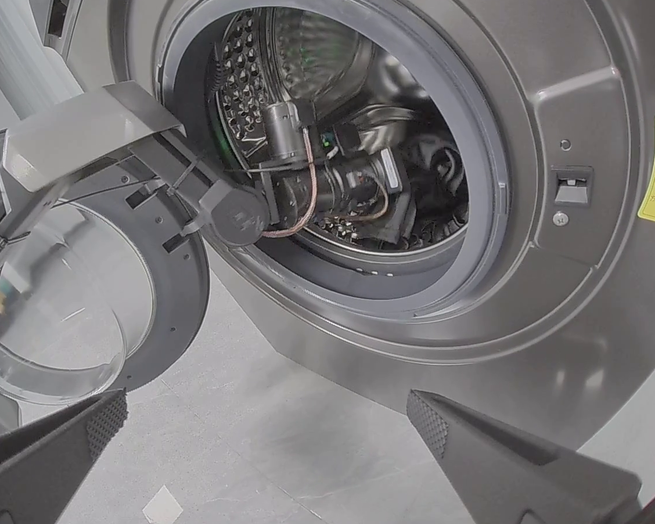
**Report the depth value at the surface at (x=446, y=361).**
The distance between the lens and the surface at (x=446, y=361) is 30.4 cm.

**Is the surface at (x=403, y=481) at less than 30 cm from the camera?**
no

**What's the range from the camera to the surface at (x=407, y=272)?**
As far as I can tell, the surface at (x=407, y=272) is 32.2 cm from the camera.

**Is the surface at (x=126, y=380) nearer the camera than the surface at (x=143, y=226), or is it the reverse?**
Between the surface at (x=126, y=380) and the surface at (x=143, y=226), the one closer to the camera is the surface at (x=143, y=226).

